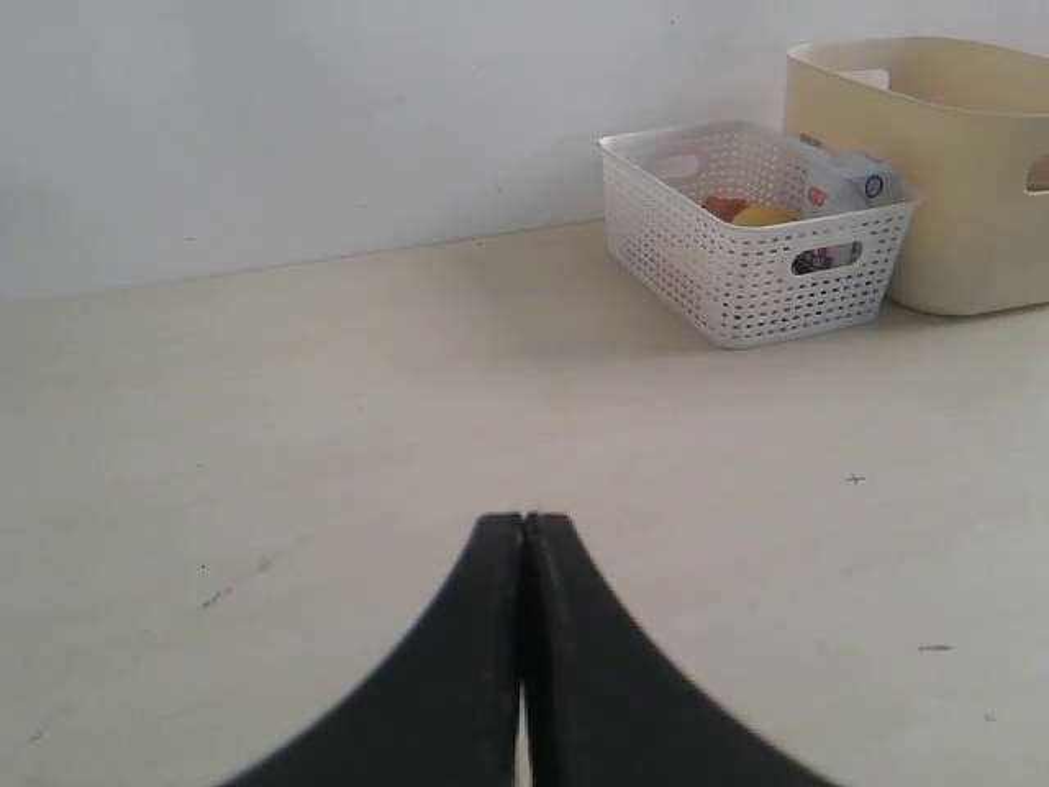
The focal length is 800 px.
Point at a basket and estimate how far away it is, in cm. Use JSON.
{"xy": [726, 277], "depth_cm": 51.9}
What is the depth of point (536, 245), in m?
0.701
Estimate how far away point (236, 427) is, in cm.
48.0
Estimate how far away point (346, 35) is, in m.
0.599
